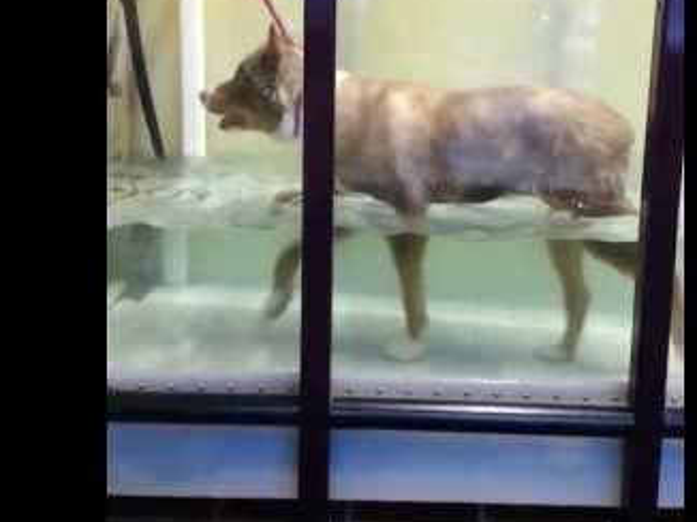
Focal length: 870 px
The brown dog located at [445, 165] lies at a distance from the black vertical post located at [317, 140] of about 0.23 m.
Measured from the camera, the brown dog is 1.41 m away.
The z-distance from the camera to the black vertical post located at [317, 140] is 1.30 m.
